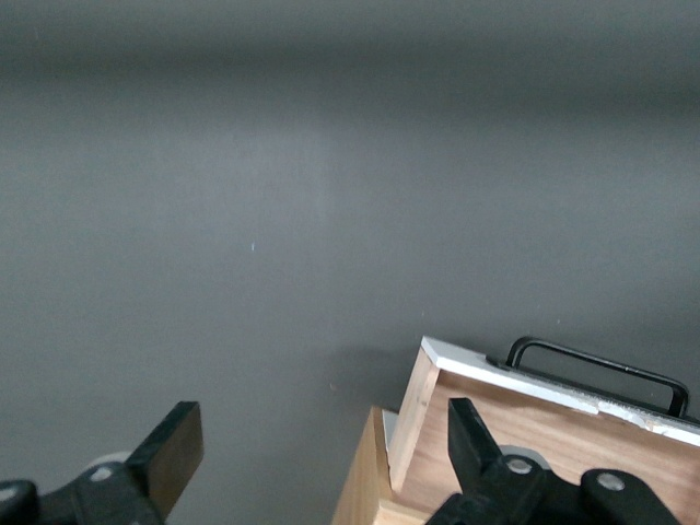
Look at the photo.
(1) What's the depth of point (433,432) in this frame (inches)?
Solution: 16.4 in
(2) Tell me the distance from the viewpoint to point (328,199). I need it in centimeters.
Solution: 53.2 cm
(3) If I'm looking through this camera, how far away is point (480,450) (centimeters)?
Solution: 11.6 cm
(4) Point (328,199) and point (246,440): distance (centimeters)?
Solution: 32.9 cm
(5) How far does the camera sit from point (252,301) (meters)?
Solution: 0.541 m
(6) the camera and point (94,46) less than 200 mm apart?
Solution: no
